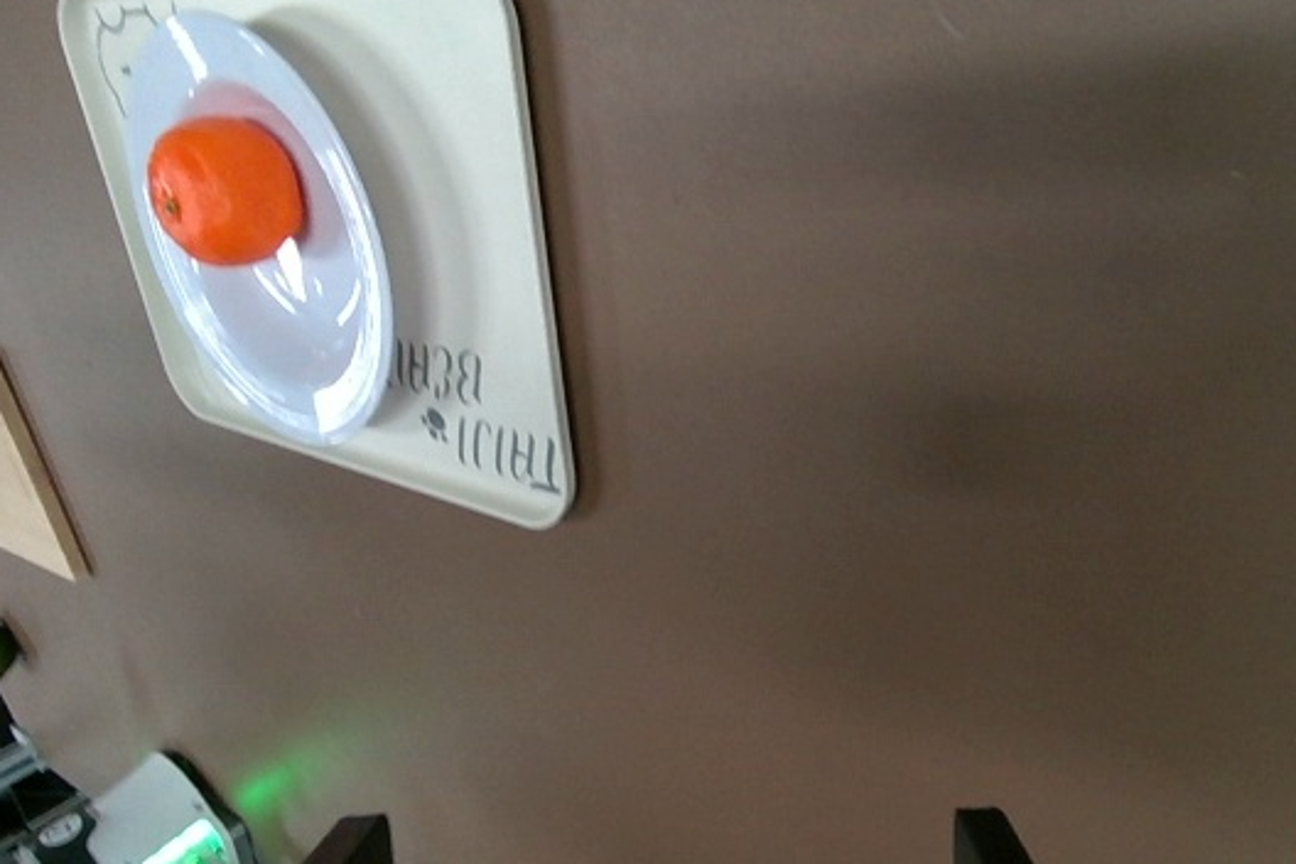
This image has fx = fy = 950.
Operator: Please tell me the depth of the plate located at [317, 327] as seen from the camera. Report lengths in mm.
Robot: Depth: 544 mm.
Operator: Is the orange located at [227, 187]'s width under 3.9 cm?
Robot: no
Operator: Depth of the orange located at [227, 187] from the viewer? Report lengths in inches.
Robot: 18.0 in.
